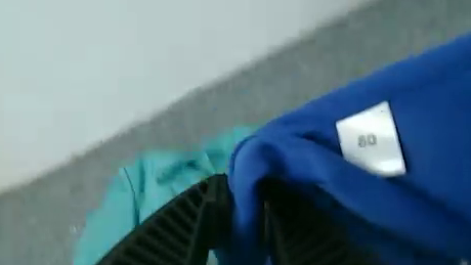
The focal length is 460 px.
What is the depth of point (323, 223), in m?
0.11
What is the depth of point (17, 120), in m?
0.56
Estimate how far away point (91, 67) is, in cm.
53.4
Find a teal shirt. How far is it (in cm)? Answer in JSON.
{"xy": [159, 183], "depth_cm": 43.9}
